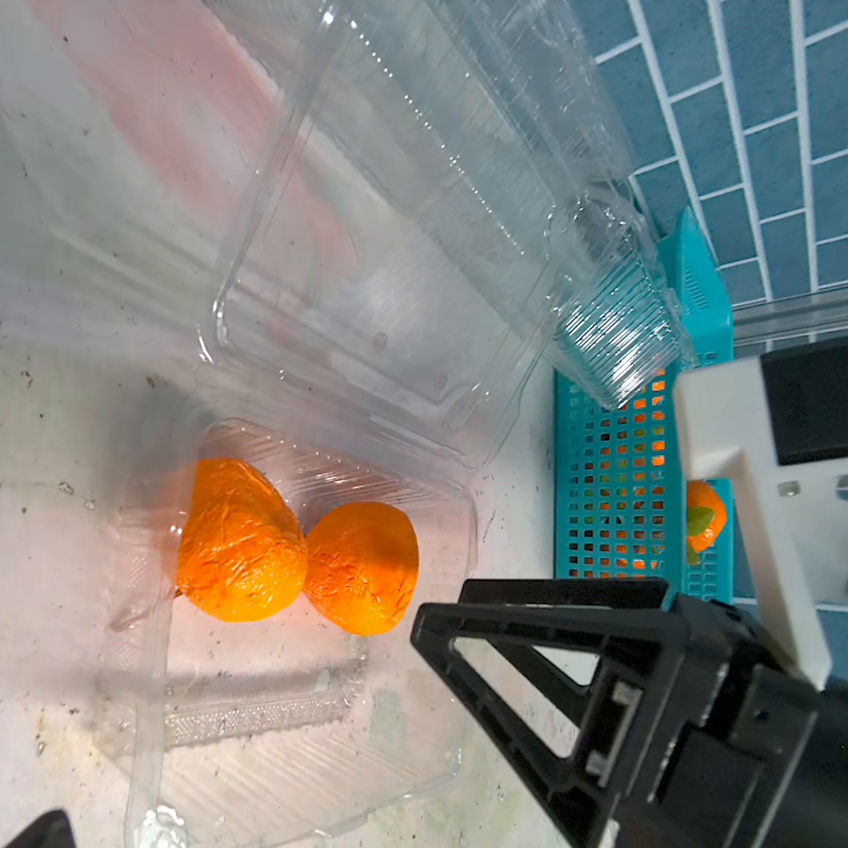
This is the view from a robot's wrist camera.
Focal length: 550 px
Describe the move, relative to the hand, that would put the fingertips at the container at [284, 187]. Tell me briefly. 0.029 m left, 0.092 m up and 0.223 m forward, gripper frame.
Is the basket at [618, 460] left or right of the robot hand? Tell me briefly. Right, judging by the image.
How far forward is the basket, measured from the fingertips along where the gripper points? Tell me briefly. Around 0.345 m to go.
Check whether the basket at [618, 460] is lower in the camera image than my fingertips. No.
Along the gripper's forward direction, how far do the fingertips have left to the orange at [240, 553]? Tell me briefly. Approximately 0.091 m.
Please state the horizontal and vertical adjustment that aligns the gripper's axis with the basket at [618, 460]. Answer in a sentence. The in-plane displacement from the gripper axis to the basket at [618, 460] amounts to 0.218 m right and 0.089 m down.
